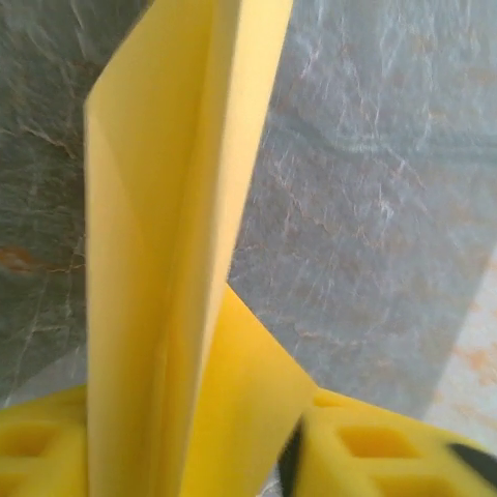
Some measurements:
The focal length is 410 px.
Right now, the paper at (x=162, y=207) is 2 in from the gripper tips.
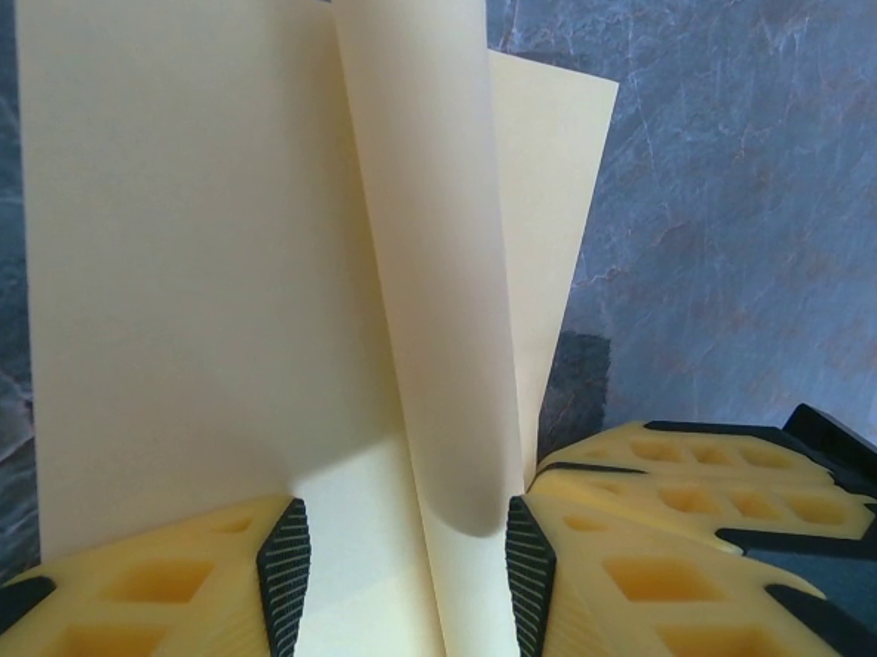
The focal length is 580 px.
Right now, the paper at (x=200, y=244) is 2 in from the gripper tips.
